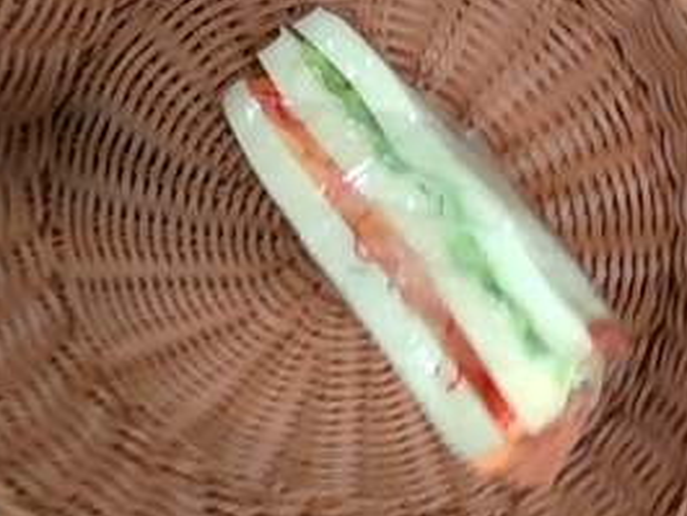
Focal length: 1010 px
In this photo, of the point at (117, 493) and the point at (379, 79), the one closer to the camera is the point at (379, 79).
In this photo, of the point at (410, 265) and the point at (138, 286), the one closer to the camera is the point at (410, 265).
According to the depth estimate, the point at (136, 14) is 0.336 metres from the camera.
